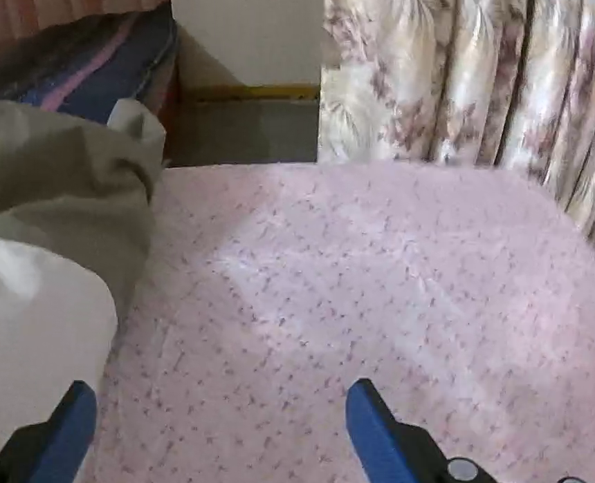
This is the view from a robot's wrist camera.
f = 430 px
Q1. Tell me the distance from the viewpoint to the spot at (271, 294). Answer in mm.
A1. Approximately 305 millimeters.

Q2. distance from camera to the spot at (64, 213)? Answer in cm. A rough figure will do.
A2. Approximately 23 centimeters.

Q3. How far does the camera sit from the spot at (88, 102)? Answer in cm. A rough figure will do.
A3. Approximately 113 centimeters.

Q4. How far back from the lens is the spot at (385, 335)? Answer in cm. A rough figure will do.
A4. Approximately 28 centimeters.

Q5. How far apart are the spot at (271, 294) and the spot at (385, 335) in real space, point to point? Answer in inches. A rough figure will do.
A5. Approximately 3 inches.

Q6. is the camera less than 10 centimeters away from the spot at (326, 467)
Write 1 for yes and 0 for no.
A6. 0

